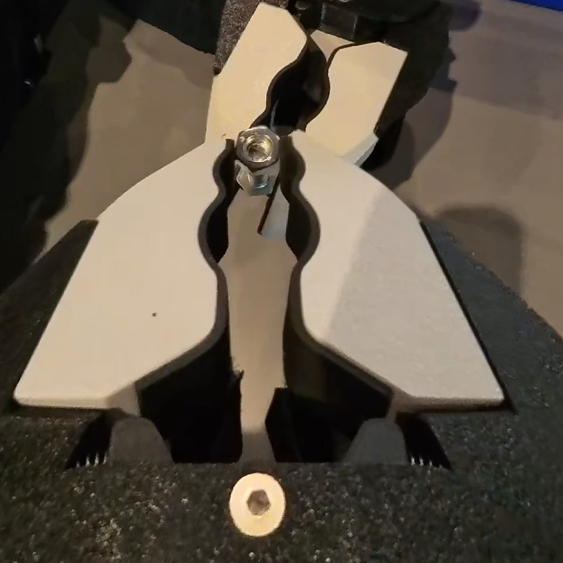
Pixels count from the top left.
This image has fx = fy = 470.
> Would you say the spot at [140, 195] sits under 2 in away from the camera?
No
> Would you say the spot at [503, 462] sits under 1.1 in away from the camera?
No
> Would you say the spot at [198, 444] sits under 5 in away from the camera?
No
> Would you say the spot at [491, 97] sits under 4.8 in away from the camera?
No
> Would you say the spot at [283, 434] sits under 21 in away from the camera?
Yes
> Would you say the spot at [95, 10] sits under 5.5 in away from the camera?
No
